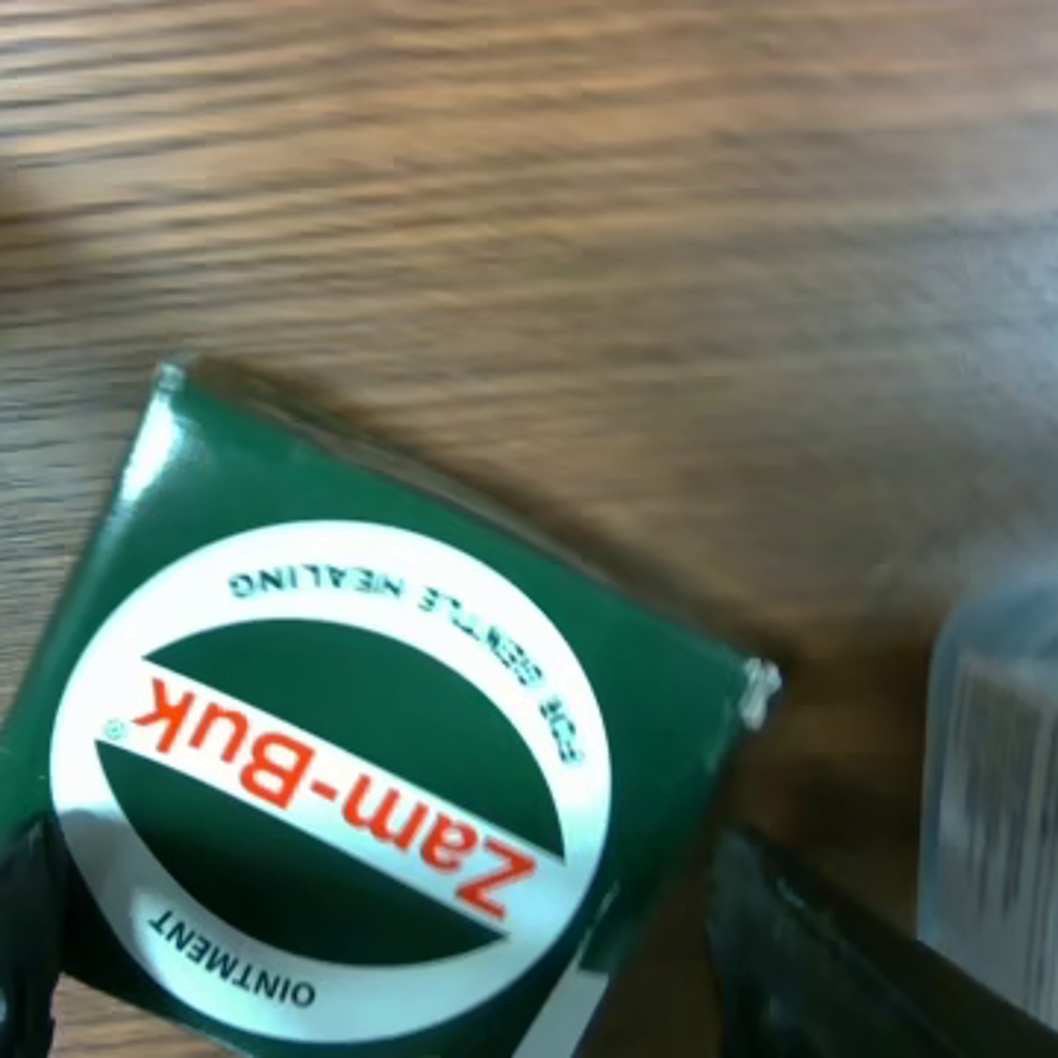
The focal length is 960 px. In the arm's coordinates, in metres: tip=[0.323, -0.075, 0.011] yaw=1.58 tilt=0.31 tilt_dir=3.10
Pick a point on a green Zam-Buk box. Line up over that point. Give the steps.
Green Zam-Buk box: pixel (365, 736)
Spot straight below the gripper: (387, 868)
Gap right in the picture ≈ -0.002 m
Gap up in the picture ≈ 0.015 m
Picture right, in the arm's axes = (cos(yaw), sin(yaw)) = (cos(1.58), sin(1.58)) = (-0.009, 1.000)
Picture up, in the arm's axes = (-sin(yaw), cos(yaw)) = (-1.000, -0.009)
Move = gap right · picture right + gap up · picture up = -0.002 · (-0.009, 1.000) + 0.015 · (-1.000, -0.009) = (-0.015, -0.002) m
New position = tip + move = (0.323, -0.075) + (-0.015, -0.002) = (0.308, -0.077) m
Length of the move = √((-0.015)² + (-0.002)²) = 0.015 m
Lined up before the move (within 0.02 m)? 0.015 < 0.02, so yes
